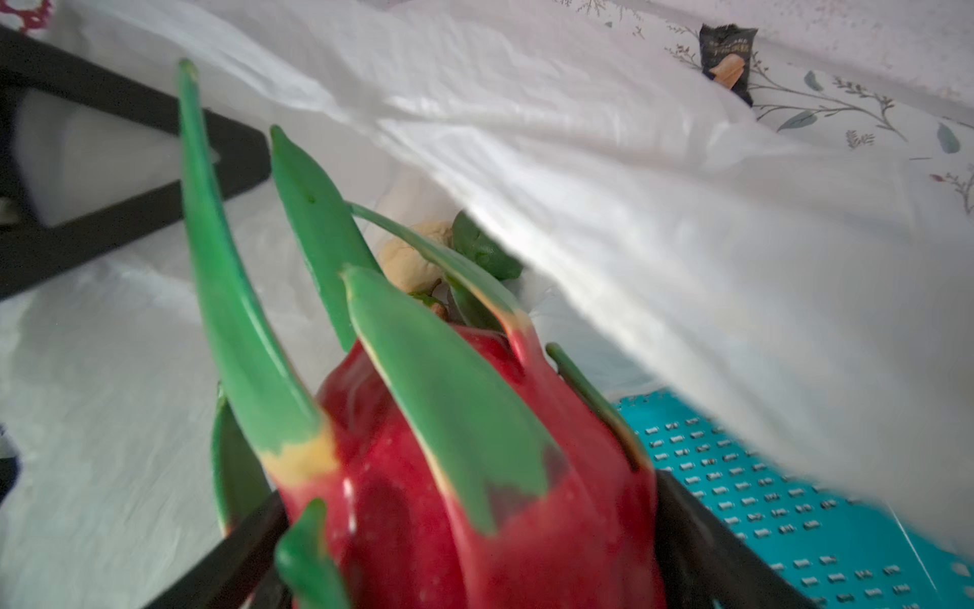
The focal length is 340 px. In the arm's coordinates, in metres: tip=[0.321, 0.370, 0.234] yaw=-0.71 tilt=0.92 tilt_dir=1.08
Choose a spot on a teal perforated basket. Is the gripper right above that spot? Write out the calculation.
Teal perforated basket: pixel (833, 544)
Spot straight below the gripper: (484, 494)
Error right in the image ≈ 0.175 m
Error up in the image ≈ -0.035 m
Image right, in the arm's axes = (cos(yaw), sin(yaw)) = (cos(-0.71), sin(-0.71)) = (0.758, -0.652)
Image up, in the arm's axes = (-sin(yaw), cos(yaw)) = (0.652, 0.758)
Move = error right · image right + error up · image up = 0.175 · (0.758, -0.652) + (-0.035) · (0.652, 0.758) = (0.110, -0.141) m
New position = tip + move = (0.321, 0.370) + (0.110, -0.141) = (0.431, 0.229) m
Length of the move = √(0.110² + (-0.141)²) = 0.179 m
Lined up (within 0.02 m)? 0.179 ≥ 0.02, so no
